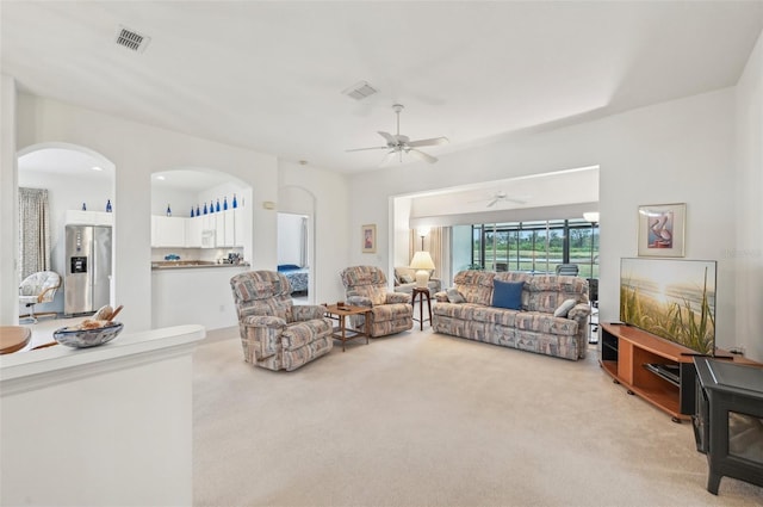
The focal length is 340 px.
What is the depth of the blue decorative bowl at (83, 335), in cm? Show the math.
Edges: (52, 336), (122, 330)
Physical size ~ 22.9 cm
Size in the image = sqrt((122 - 52)**2 + (336 - 330)**2) = 70 px
Depth = focal length * physical size / size in the image = 340 * 22.9 / 70 = 111.2 cm
